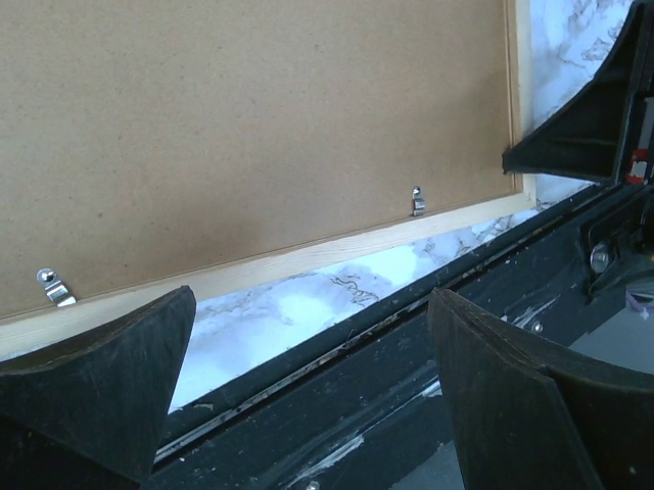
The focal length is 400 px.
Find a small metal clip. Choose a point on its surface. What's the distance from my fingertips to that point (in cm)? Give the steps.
Where the fingertips would meet: at (312, 300), depth ≈ 14.9 cm
Small metal clip: at (48, 278), depth ≈ 18.9 cm
Forward = object depth − fingertip depth = 18.9 − 14.9 = 4.0 cm
Right of the fingertips ≈ -12.8 cm
Down from the fingertips ≈ -0.5 cm
Total distance = √(forward² + right² + down²) = √(4.0² + (-12.8)² + (-0.5)²) = 13.4 cm
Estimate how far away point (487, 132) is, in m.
0.30
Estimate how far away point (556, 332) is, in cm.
37.9
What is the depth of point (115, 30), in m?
0.18
